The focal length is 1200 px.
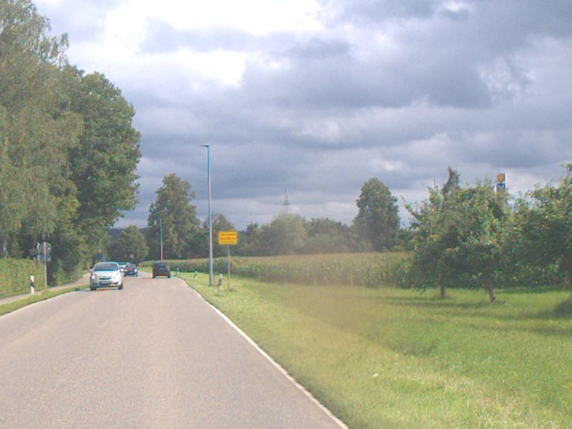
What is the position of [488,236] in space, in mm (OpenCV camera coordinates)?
(8071, 854, 48829)

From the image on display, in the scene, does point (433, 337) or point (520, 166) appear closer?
point (520, 166)

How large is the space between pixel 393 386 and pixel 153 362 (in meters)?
4.27

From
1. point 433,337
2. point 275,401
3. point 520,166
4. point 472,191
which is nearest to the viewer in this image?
point 520,166

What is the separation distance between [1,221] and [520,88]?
67.8 m

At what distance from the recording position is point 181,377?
15.5 m

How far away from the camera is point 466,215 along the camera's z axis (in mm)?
49618

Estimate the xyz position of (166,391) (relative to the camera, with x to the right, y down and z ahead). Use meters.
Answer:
(-1.40, 1.96, 13.89)

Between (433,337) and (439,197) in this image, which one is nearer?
(433,337)

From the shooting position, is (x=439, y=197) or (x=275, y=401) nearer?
(x=275, y=401)

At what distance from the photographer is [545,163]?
19.4 ft

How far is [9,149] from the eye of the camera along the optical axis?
74114 millimetres

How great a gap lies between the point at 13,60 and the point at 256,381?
67174 mm

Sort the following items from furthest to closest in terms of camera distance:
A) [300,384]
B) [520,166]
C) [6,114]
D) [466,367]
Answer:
[6,114] → [466,367] → [300,384] → [520,166]

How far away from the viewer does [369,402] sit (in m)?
12.1

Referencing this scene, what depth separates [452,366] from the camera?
18.2 metres

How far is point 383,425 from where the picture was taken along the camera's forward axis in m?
10.5

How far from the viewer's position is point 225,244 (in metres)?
58.9

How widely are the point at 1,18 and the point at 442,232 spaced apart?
34.5 m

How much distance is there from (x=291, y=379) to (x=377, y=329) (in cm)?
1079

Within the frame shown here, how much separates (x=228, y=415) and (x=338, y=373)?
3810 millimetres

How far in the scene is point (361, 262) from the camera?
76.4 metres

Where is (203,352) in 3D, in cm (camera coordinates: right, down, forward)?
(-135, 215, 1963)
